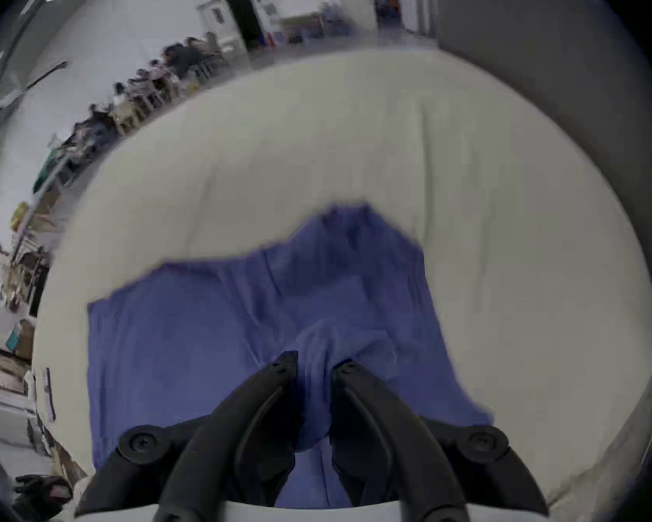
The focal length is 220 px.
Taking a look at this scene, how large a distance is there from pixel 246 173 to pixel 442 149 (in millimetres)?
323

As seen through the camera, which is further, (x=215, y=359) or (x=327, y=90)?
(x=327, y=90)

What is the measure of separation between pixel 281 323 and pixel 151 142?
0.889 m

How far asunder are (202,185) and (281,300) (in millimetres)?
282

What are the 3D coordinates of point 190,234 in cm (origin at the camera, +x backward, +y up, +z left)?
(-29.4, 4.2, 20.5)

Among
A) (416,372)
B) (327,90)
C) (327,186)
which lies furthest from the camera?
(327,90)

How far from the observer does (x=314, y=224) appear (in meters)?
0.253

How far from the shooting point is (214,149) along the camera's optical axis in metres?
0.406

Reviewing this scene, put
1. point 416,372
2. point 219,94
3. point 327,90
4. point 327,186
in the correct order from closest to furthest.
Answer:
point 416,372, point 327,186, point 327,90, point 219,94

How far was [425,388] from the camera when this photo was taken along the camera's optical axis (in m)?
0.164

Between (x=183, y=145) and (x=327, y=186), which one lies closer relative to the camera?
(x=327, y=186)

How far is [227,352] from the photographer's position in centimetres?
20.4

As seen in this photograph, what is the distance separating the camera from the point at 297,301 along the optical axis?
21.9 centimetres

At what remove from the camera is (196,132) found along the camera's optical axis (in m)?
0.490

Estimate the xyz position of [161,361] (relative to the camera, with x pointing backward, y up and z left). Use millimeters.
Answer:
(-206, -126, 202)

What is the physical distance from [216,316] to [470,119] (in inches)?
22.12

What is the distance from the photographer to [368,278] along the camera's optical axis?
0.213 metres

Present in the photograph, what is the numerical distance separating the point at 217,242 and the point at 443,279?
278mm

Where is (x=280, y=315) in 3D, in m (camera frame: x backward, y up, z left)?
(-0.214, -0.055, 0.045)

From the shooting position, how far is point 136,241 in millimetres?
318

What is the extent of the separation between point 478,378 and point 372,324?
120 mm

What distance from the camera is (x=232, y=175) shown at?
0.341 metres

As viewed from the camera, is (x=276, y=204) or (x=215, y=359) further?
(x=276, y=204)
